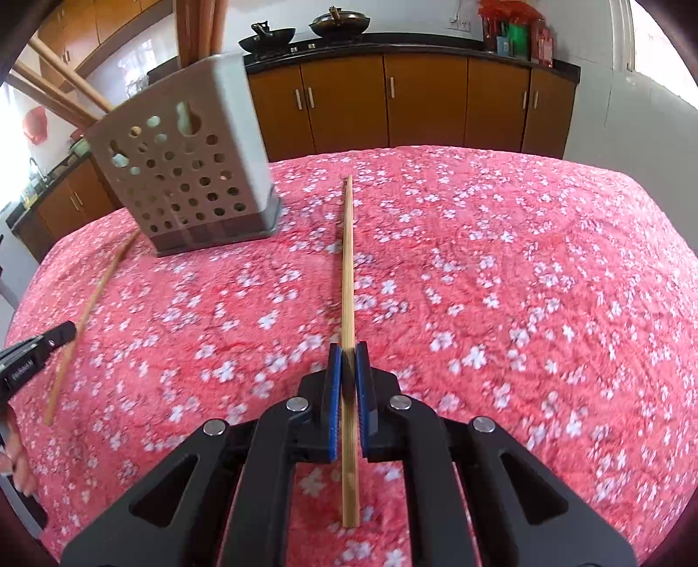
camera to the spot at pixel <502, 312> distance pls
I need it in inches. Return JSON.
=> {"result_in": 5.4}
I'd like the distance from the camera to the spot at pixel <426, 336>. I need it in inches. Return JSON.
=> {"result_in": 5.3}
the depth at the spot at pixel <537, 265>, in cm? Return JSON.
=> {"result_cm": 15.8}
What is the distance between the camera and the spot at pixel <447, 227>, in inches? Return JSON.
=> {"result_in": 7.5}
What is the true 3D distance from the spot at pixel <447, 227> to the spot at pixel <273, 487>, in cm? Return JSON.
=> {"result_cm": 19.2}
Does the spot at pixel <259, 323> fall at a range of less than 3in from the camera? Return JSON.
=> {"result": false}
